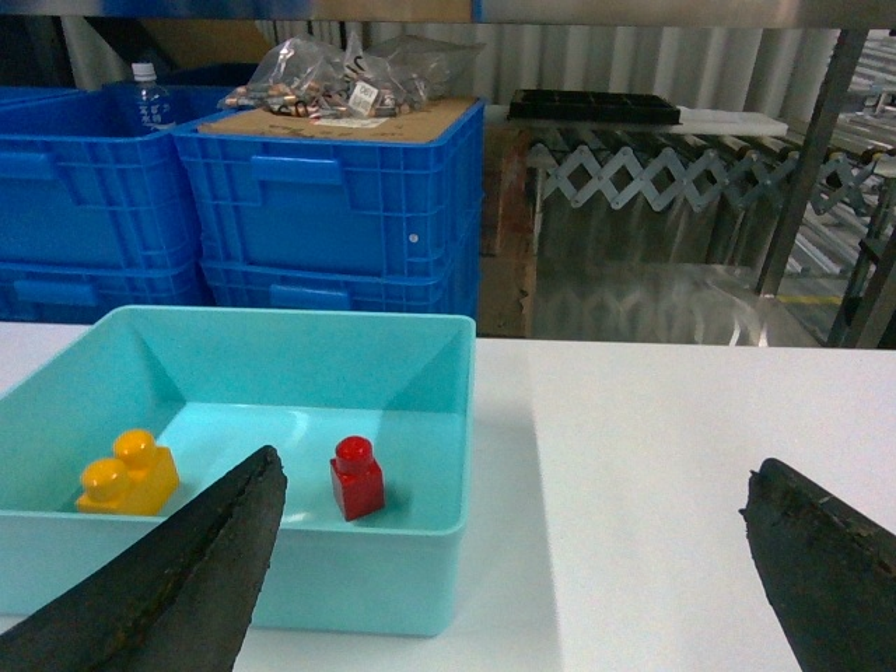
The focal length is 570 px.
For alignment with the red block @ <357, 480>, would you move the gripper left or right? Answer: Left
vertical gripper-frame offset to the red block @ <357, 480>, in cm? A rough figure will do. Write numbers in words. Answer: Down twenty centimetres
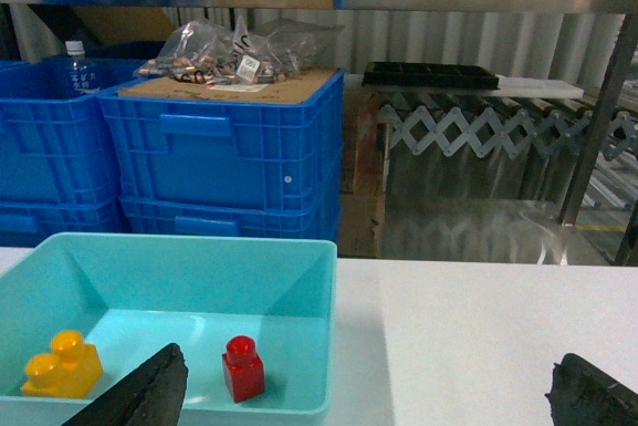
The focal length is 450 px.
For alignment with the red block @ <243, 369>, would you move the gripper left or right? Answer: Left
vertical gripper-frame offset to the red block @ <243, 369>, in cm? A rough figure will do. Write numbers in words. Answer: Down twenty centimetres
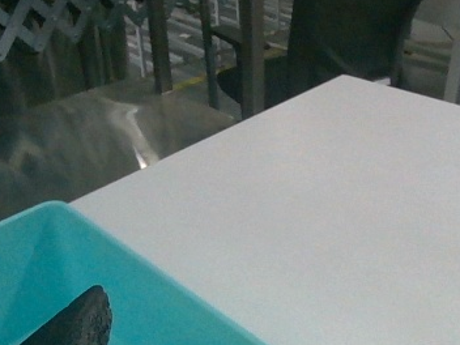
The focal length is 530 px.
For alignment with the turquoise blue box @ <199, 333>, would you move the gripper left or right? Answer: Left
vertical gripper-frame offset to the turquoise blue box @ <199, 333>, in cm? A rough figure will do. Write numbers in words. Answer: Down seventeen centimetres
